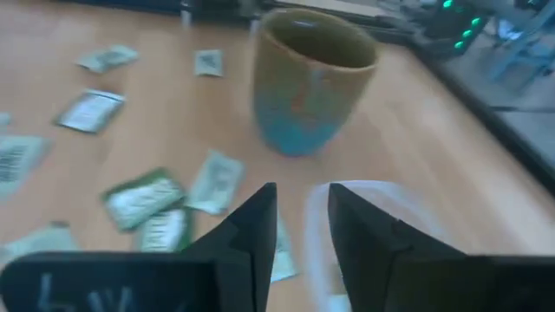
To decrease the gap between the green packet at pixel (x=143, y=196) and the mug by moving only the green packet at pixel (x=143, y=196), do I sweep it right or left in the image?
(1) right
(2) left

(1) right

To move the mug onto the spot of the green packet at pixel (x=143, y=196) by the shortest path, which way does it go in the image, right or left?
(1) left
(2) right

(1) left

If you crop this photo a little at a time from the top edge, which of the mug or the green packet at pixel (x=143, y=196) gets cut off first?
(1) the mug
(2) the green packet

(1) the mug

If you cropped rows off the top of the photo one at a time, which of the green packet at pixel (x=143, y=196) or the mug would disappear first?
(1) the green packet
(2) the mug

(2) the mug

